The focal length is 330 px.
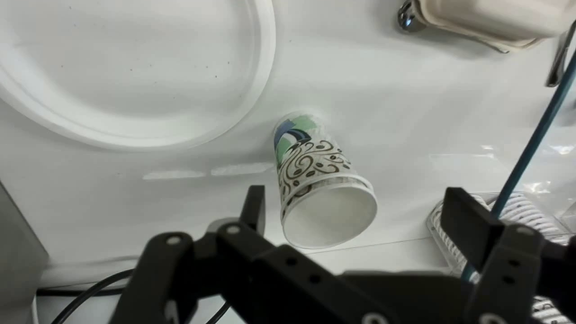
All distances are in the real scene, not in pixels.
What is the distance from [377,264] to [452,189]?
473mm

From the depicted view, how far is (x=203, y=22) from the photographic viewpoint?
266mm

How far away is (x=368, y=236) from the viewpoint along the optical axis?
0.58 metres

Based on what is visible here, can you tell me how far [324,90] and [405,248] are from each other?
40.0cm

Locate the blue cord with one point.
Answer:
(533, 144)

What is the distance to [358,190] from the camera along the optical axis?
0.26m

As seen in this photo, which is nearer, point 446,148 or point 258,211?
point 258,211

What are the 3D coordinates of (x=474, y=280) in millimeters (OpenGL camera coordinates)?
(184, -117, -331)

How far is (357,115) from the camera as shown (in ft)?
1.23

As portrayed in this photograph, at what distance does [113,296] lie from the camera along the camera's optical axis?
472 millimetres

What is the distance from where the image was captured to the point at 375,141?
413 millimetres

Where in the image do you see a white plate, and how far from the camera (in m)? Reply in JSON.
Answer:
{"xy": [265, 45], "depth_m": 0.277}

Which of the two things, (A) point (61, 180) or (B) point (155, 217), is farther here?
(B) point (155, 217)

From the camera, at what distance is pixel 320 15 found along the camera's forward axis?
286 mm

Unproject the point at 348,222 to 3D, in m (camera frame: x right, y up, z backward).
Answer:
(0.052, -0.052, -0.295)

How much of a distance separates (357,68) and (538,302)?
15.13 inches

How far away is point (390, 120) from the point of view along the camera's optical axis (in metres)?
0.39

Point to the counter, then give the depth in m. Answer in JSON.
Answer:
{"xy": [387, 135], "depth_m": 0.410}

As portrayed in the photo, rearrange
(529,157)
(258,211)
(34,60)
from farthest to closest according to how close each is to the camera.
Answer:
(529,157), (34,60), (258,211)

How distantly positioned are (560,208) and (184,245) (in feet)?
2.70
